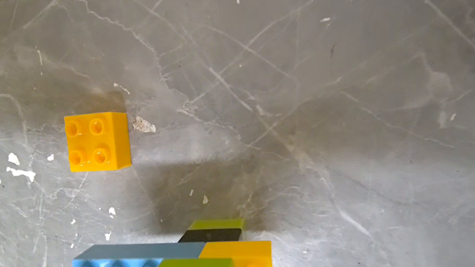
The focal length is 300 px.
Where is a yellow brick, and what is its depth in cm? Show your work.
Pixel: (96, 134)
Edges: (67, 145), (128, 139)
Apparent span = √((128 − 67)² + (145 − 139)²) = 61 px
Physical span ≈ 3.6 cm
Depth = focal length × physical span ÷ apparent span = 300 × 3.6 ÷ 61 = 17.7 cm
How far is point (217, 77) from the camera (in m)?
0.176
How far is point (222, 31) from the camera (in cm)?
17.1
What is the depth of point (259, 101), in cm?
17.3
